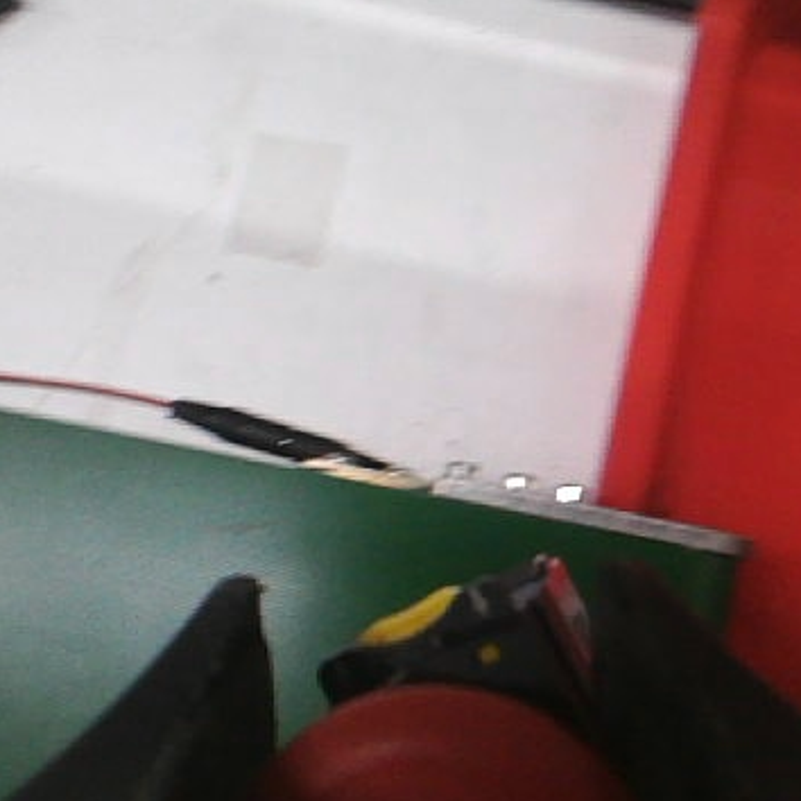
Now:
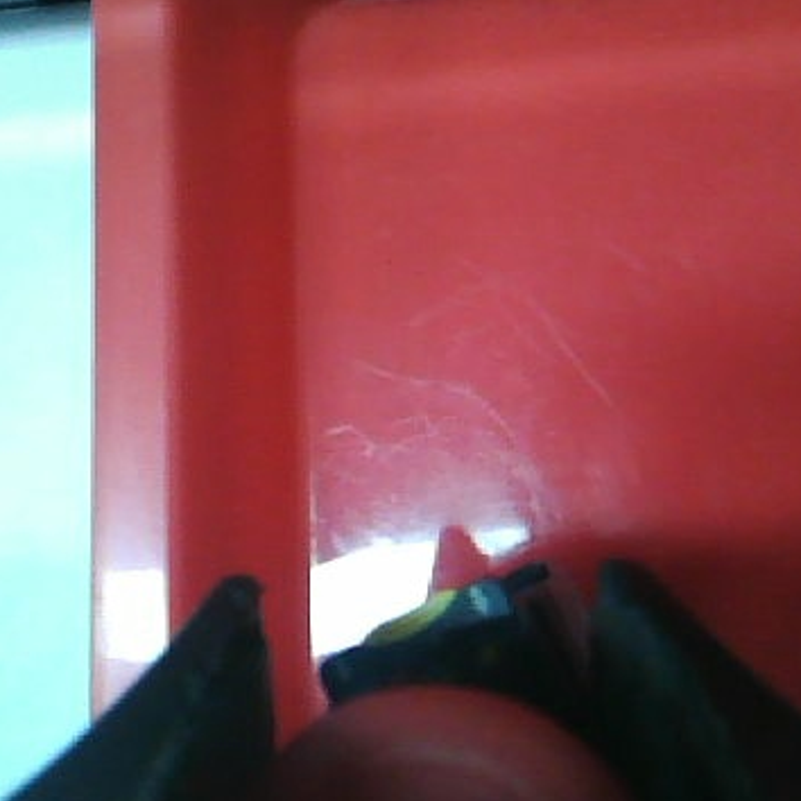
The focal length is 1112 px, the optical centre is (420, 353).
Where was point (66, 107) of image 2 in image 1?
[611, 55]
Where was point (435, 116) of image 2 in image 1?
out of view
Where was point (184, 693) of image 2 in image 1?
on the gripper
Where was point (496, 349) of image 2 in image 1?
out of view
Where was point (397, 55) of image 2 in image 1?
out of view
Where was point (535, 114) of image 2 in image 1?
out of view
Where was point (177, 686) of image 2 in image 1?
on the gripper
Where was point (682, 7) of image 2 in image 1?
out of view
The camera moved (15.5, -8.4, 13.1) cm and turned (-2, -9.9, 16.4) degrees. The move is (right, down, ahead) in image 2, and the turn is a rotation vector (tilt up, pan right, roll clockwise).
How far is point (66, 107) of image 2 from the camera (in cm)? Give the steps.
Same point in image 1: (611, 55)
Lens distortion: small
With the camera's turn undone = (611, 55) rotated by (2, 9.9, -16.4) degrees = (713, -71)
Parallax in x = 713 − 66 = 647 px
Pixels from centre = 713 − 420 = 293 px
Depth = (focal length × move right − pixels from centre × move ahead) / parallax = (1112 × 15.5 − 293 × 13.1) / 647 = (17236 − 3838.3) / 647 = 13397.7 / 647 = 20.7 cm
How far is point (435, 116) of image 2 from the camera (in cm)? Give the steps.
Same point in image 1: out of view, so can't triangulate
Depth by eye ≈ 19.4 cm
